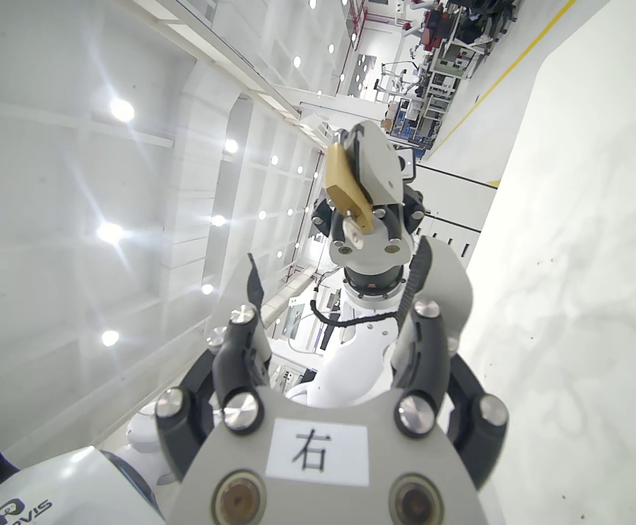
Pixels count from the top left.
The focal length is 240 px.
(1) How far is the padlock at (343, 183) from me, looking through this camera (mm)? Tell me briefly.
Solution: Along the camera's viewing axis, the padlock at (343, 183) is 119mm out.
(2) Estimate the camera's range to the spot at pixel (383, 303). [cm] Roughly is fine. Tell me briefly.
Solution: From the lens, the spot at pixel (383, 303) is about 25cm away.
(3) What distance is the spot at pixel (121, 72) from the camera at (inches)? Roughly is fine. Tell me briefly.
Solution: From the viewpoint of this photo, the spot at pixel (121, 72) is 91in away.
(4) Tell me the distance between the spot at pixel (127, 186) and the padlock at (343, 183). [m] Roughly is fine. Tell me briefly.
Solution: The Euclidean distance from the spot at pixel (127, 186) to the padlock at (343, 183) measures 3.56m.
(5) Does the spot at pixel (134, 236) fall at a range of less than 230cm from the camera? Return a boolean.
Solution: false
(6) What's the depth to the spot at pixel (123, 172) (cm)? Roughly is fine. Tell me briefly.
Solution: The range from the camera to the spot at pixel (123, 172) is 263cm.
